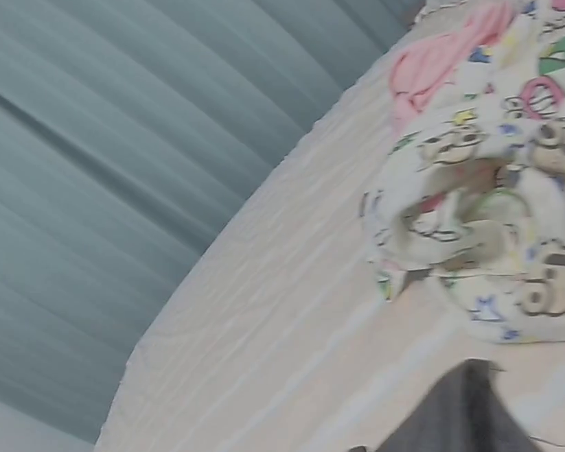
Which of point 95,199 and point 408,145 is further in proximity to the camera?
point 95,199

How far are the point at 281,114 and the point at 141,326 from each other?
1215mm

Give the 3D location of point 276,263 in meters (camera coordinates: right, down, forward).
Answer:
(-0.010, 0.054, 0.532)

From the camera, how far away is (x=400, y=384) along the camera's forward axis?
7.34 inches

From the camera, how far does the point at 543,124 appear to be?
14.5cm

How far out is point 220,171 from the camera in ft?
4.994

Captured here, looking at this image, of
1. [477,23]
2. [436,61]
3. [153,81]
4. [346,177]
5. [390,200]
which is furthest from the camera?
[153,81]

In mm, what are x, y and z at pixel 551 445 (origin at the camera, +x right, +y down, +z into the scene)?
(107, 82, 96)

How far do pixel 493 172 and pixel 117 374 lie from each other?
2223mm

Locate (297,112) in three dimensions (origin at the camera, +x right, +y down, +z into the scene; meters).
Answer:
(0.050, -0.447, 1.451)

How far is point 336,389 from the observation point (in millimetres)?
231

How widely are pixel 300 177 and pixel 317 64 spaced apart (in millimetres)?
808

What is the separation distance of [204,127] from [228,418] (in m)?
1.296

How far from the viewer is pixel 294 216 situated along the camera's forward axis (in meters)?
0.619

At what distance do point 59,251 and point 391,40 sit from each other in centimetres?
169.8

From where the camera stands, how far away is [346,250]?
366mm

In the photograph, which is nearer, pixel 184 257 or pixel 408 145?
pixel 408 145

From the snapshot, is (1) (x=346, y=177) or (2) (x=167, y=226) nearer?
(1) (x=346, y=177)

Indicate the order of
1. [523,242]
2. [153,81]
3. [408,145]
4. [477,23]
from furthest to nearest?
[153,81] → [477,23] → [408,145] → [523,242]

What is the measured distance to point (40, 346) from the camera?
72.32 inches

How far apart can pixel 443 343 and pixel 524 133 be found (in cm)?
12.3

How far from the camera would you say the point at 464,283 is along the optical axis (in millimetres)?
196

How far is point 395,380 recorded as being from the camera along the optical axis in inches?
7.56
